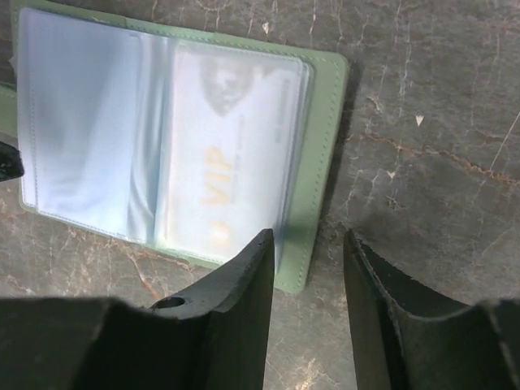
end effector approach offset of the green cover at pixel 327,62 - 4.7 centimetres
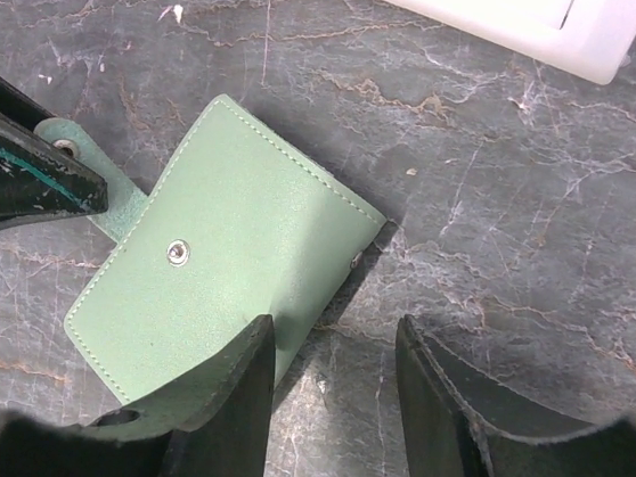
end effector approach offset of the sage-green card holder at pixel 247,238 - 2.5 centimetres
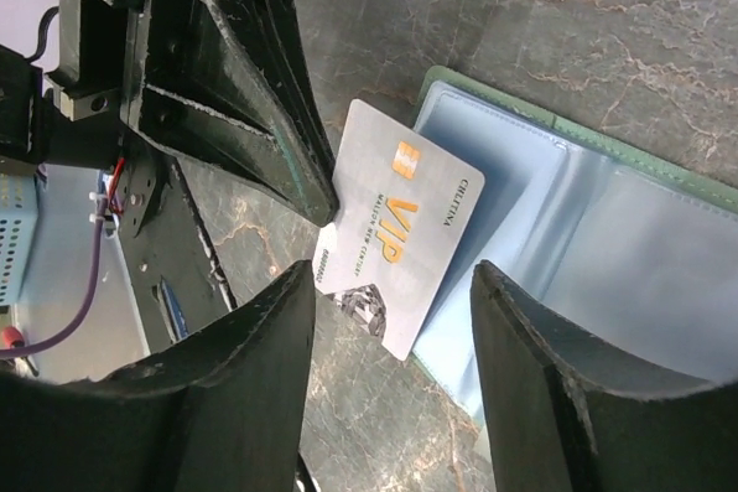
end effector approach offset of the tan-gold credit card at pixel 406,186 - 3.7 centimetres
